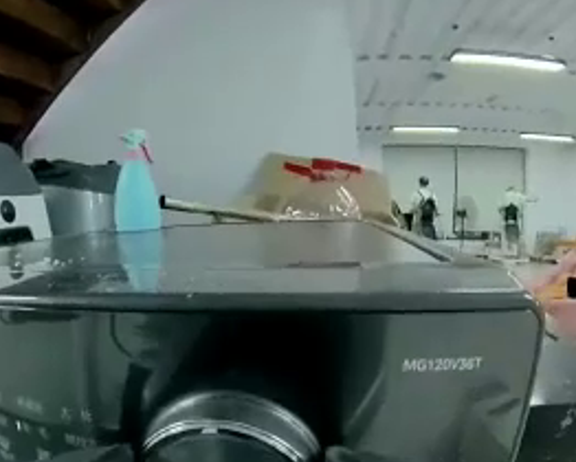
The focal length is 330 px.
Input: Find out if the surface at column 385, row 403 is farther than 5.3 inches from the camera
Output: nope
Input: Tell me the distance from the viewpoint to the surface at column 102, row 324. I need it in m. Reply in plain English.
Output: Seen from the camera, the surface at column 102, row 324 lies at a depth of 0.098 metres.
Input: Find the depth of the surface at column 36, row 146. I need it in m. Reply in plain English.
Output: From where the picture was taken, the surface at column 36, row 146 is about 1.583 metres away.
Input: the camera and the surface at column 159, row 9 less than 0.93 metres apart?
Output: nope
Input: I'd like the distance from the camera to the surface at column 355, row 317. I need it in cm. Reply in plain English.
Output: Measured from the camera, the surface at column 355, row 317 is 9.6 centimetres away.
